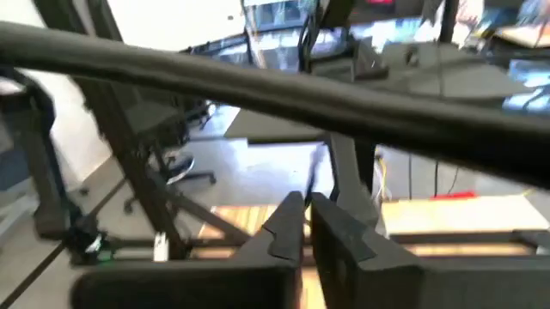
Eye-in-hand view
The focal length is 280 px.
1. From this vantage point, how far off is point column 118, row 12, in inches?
80.5
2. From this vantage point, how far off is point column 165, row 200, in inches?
19.8
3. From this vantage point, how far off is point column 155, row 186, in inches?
19.0
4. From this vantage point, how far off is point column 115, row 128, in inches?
16.9
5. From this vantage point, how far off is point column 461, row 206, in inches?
25.0
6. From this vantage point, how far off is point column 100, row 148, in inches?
106.6
